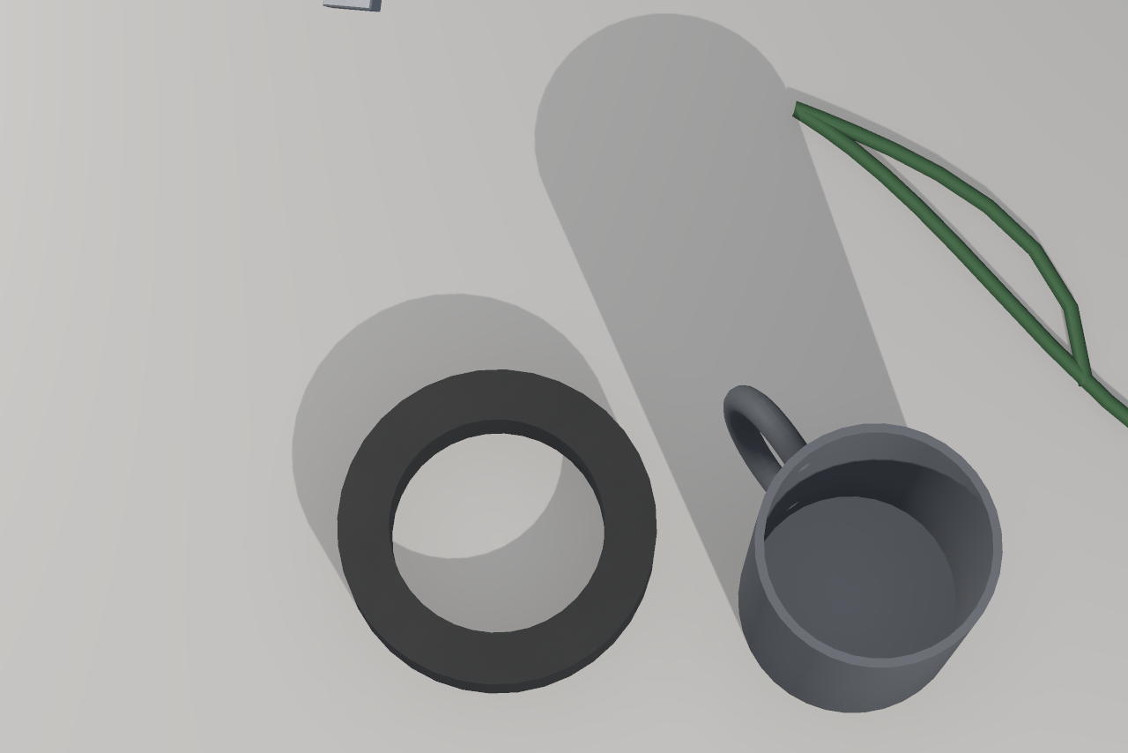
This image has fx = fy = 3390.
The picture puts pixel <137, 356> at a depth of 4.0 ft.
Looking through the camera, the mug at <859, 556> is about 4.0 ft away.
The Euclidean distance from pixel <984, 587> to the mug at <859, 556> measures 0.4 ft.
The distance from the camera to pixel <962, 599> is 3.9 ft.
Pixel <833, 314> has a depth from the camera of 4.0 ft.
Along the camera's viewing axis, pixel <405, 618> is 3.9 ft out.
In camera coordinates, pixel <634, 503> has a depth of 3.9 ft.
